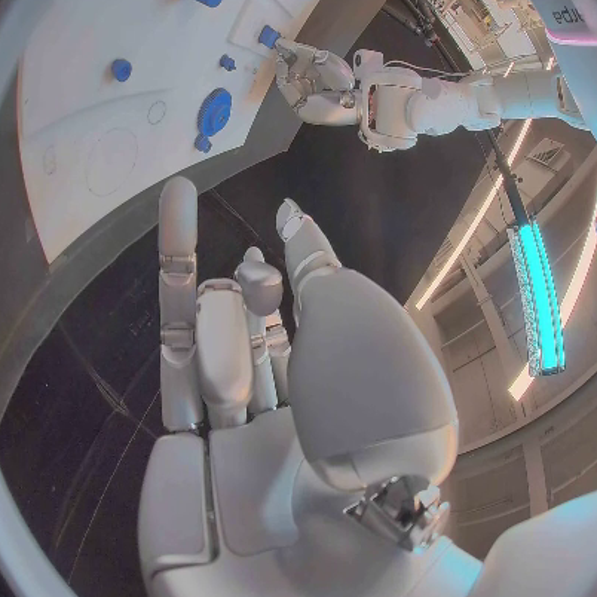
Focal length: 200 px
| point (465, 306) distance to camera | 2.182 metres |
| point (181, 155) camera depth | 0.238 metres |
| viewer distance to point (290, 186) | 1.009 metres |
